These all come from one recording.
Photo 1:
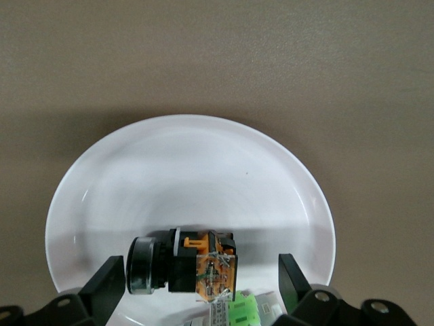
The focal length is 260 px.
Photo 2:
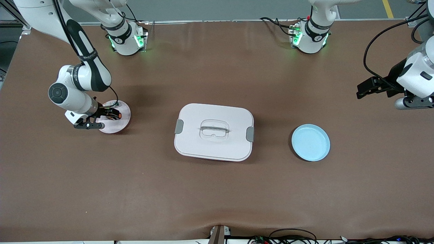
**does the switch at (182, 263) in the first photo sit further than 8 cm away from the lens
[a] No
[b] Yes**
b

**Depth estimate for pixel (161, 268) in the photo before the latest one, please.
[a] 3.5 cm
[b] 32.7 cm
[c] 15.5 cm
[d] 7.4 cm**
c

